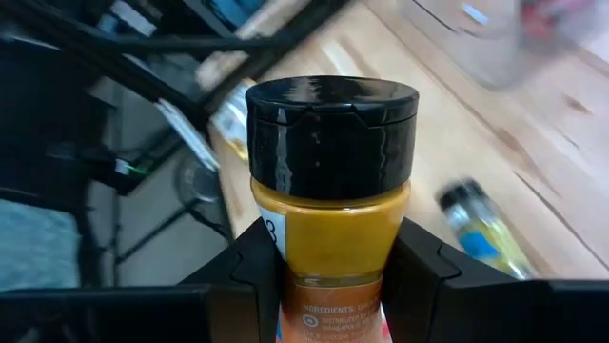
Depth to the spice jar @ (327, 210), please. Answer in inches.
2.6 inches

quick check: the cap @ (331, 143) or the spot at pixel (230, 60) closer to cam?
the cap @ (331, 143)

Tell me the distance from the camera to the spot at pixel (416, 88). Answer in inches.
16.2 inches

Which is the closer of the two, the spot at pixel (525, 190) or the spot at pixel (18, 78)?
the spot at pixel (525, 190)

